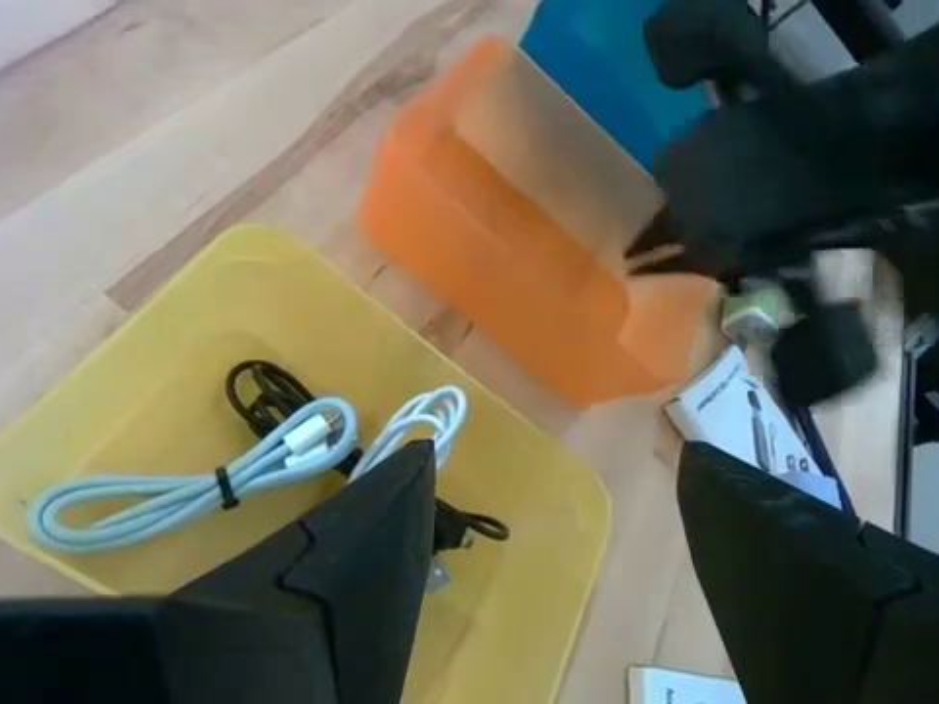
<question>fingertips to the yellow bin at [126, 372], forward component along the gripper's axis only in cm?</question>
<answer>Only counting the approach direction, the yellow bin at [126, 372] is forward of the fingertip plane by 10.7 cm.</answer>
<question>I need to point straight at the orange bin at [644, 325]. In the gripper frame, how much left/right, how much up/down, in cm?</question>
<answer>To line the gripper up with the orange bin at [644, 325] in its own frame, it should move 7.9 cm right and 6.3 cm down.</answer>
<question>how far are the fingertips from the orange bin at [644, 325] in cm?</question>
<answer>Right now, the orange bin at [644, 325] is 30.8 cm from the gripper tips.</answer>
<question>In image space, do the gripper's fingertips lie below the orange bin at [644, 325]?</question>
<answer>Yes.</answer>
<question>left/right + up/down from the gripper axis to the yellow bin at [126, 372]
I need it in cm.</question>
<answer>To center the yellow bin at [126, 372] on the tool axis, the gripper moves 14.2 cm left and 2.4 cm down.</answer>
